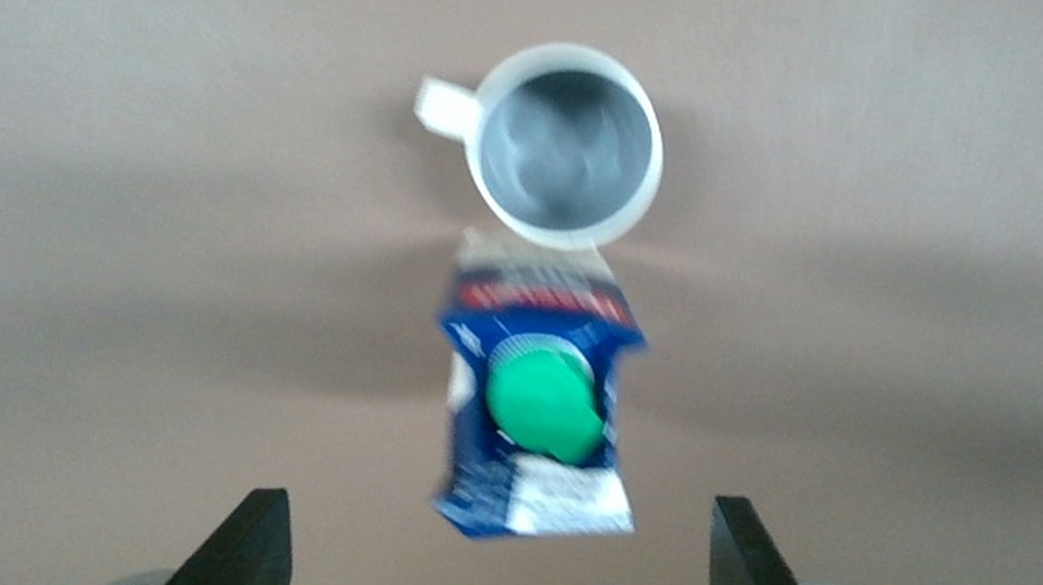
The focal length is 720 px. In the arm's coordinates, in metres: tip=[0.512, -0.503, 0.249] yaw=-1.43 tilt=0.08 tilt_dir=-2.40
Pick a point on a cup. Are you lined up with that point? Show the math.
Cup: at (560, 131)
Spot straight below the gripper: (505, 414)
Error right in the picture ≈ 0.031 m
Error up in the picture ≈ 0.098 m
Picture right, in the arm's axes = (cos(yaw), sin(yaw)) = (cos(-1.43), sin(-1.43)) = (0.140, -0.990)
Picture up, in the arm's axes = (-sin(yaw), cos(yaw)) = (0.990, 0.140)
Move = error right × picture right + error up × picture up = 0.031 × (0.140, -0.990) + 0.098 × (0.990, 0.140) = (0.101, -0.017) m
Goal = tip + move = (0.512, -0.503) + (0.101, -0.017) = (0.613, -0.520) m
Length of the move = √(0.101² + (-0.017)²) = 0.102 m
Lined up (within 0.02 m)? 0.102 ≥ 0.02, so no
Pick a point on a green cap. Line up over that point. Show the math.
Green cap: at (538, 390)
Spot straight below the gripper: (505, 414)
Error right in the picture ≈ 0.011 m
Error up in the picture ≈ 0.008 m
Picture right, in the arm's axes = (cos(yaw), sin(yaw)) = (cos(-1.43), sin(-1.43)) = (0.140, -0.990)
Picture up, in the arm's axes = (-sin(yaw), cos(yaw)) = (0.990, 0.140)
Move = error right × picture right + error up × picture up = 0.011 × (0.140, -0.990) + 0.008 × (0.990, 0.140) = (0.009, -0.010) m
Goal = tip + move = (0.512, -0.503) + (0.009, -0.010) = (0.521, -0.513) m
Length of the move = √(0.009² + (-0.010)²) = 0.013 m
Lined up already (within 0.02 m)? 0.013 < 0.02, so yes
